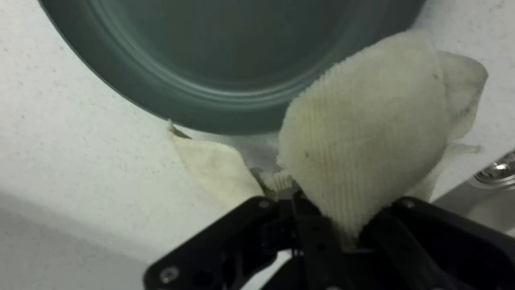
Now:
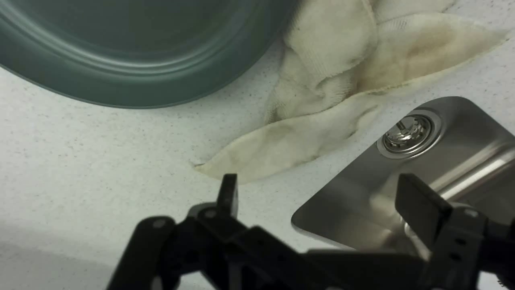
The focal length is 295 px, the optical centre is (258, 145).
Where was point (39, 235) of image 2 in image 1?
[127, 241]
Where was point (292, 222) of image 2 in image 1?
hidden
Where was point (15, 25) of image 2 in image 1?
[135, 59]
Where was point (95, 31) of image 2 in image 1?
[199, 63]
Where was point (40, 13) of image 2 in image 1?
[155, 48]
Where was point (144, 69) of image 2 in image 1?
[238, 97]
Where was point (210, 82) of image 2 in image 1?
hidden
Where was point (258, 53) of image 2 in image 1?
hidden
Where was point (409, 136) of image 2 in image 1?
[504, 165]
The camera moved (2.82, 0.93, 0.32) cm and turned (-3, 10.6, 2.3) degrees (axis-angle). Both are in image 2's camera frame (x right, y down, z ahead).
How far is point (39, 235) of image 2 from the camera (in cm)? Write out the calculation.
Same point in image 1: (127, 241)
Lens distortion: small
With the camera's turn undone = (127, 241) rotated by (3, -10.6, -2.3) degrees = (62, 240)
Disparity in x = 62 - 39 = 23 px
Pixels from centre = 62 - 258 = -196 px
Depth = (focal length * move right - pixels from centre * move ahead) / disparity = (295 * 2.82 - (-196) * 0.32) / 23 = (831.9 - (-62.72)) / 23 = 894.62 / 23 = 38.9 cm
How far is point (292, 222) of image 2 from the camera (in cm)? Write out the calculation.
Same point in image 1: hidden, so can't triangulate
Estimated depth ≈ 41.2 cm
